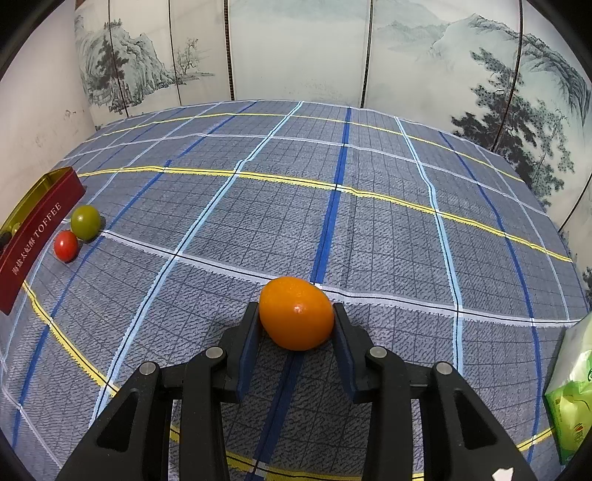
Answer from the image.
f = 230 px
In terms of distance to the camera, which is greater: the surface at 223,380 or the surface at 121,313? the surface at 121,313
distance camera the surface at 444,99 about 48.5cm
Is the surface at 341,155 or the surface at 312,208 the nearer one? the surface at 312,208
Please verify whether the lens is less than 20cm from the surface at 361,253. yes
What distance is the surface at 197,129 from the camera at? about 32.6cm
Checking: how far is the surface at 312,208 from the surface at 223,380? about 14.9cm
